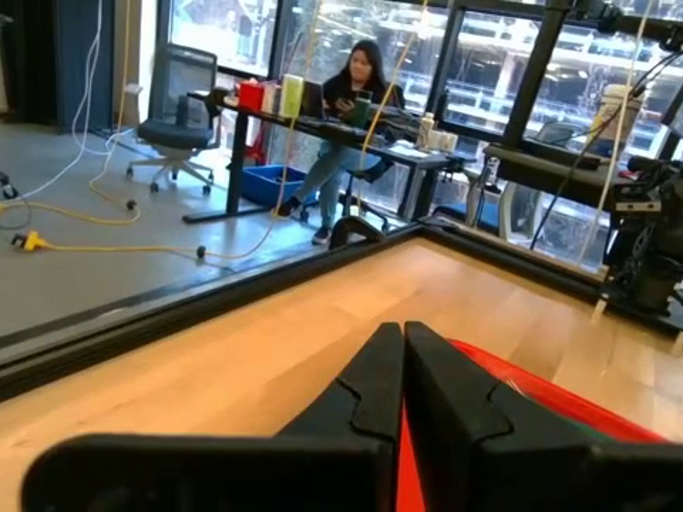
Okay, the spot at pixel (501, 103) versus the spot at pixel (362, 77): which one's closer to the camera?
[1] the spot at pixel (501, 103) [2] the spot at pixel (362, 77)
[2] the spot at pixel (362, 77)
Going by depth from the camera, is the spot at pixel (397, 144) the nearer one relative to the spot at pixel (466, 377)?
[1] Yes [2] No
[2] No
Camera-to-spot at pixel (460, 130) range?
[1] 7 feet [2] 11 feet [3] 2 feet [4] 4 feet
[2] 11 feet
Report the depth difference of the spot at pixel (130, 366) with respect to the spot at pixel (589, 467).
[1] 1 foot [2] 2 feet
[1] 1 foot
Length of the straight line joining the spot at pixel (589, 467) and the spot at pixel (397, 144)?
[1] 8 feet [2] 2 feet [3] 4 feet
[1] 8 feet
